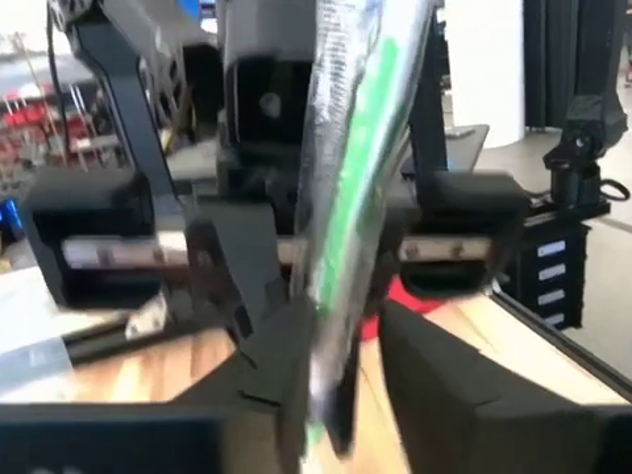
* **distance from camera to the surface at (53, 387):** 0.417 m
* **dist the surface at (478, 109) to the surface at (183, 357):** 3.774 m
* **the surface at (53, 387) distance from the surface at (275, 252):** 0.400 m
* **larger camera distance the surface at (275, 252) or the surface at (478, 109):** the surface at (478, 109)
